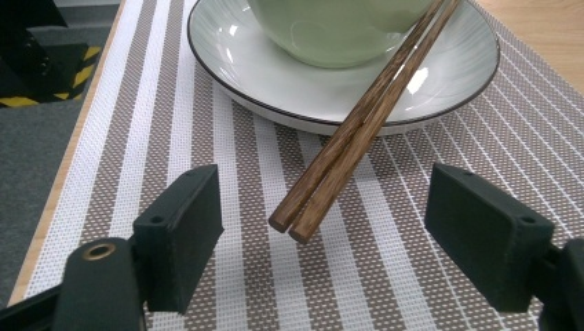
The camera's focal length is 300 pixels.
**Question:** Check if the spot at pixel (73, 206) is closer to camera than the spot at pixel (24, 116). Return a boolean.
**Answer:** True

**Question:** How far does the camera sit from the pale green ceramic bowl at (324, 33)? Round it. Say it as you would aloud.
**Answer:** Fifteen centimetres.

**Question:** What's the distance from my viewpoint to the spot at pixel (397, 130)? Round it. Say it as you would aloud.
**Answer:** Thirteen centimetres.

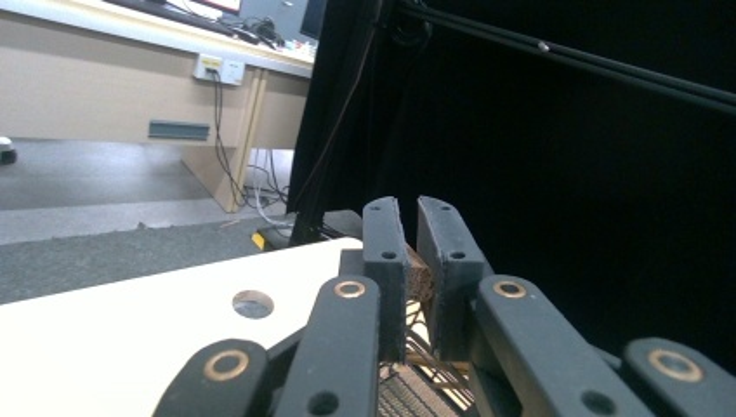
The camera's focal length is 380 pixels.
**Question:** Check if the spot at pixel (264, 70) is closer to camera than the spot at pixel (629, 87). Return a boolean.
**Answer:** False

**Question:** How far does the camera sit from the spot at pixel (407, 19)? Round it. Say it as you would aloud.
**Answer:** One hundred thirty-five centimetres.

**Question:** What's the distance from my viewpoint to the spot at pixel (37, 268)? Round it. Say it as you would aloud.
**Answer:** One hundred eleven centimetres.

